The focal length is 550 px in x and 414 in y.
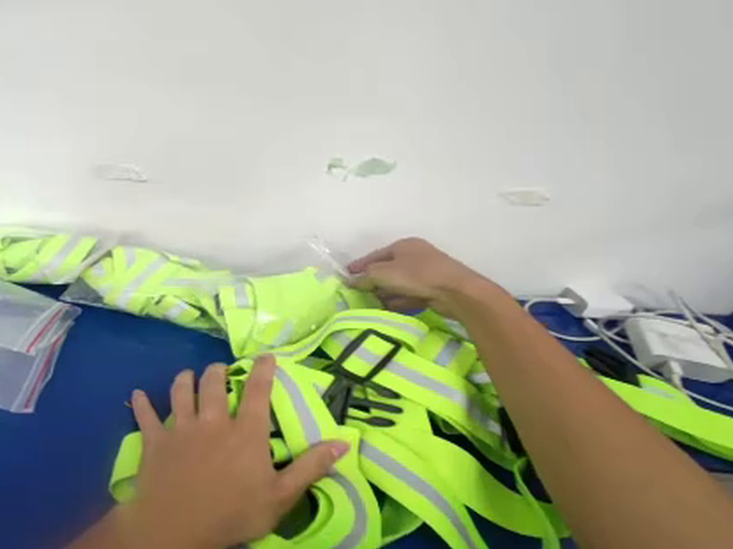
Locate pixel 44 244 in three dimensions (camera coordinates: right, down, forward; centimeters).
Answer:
(-27.0, -3.0, 42.6)

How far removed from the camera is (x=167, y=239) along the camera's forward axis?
52.2 centimetres

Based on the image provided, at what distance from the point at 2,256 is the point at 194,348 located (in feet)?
0.681

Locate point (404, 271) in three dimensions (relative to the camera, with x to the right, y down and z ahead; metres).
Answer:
(0.025, -0.004, 0.468)

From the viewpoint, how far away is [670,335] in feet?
2.129

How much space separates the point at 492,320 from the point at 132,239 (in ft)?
1.055

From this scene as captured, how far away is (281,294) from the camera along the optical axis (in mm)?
481

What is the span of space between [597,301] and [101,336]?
49.7 centimetres

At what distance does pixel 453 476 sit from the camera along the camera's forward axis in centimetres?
41.0

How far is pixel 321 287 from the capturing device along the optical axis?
507mm

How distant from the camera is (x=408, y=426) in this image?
42.8 centimetres

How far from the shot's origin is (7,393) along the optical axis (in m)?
0.341

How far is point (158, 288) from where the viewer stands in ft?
1.543

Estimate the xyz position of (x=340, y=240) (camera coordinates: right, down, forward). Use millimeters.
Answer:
(-27, -45, 588)

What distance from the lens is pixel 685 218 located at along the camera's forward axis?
751 mm

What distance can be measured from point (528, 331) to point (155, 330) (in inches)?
11.46
